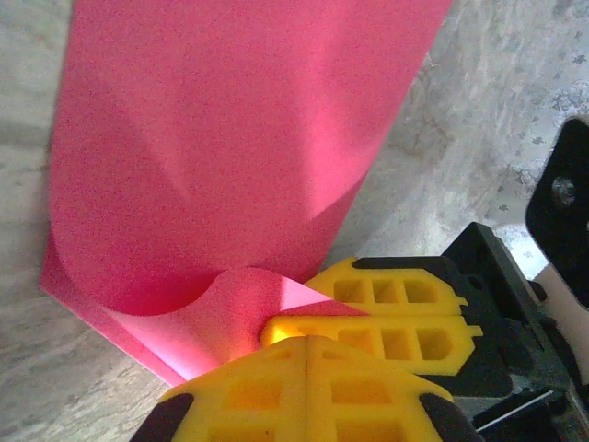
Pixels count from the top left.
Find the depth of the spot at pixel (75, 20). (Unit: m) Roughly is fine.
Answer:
0.05 meters
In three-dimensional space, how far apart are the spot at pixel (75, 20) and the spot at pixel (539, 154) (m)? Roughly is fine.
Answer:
0.65 meters
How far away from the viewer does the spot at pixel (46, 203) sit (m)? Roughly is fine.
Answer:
0.05 meters
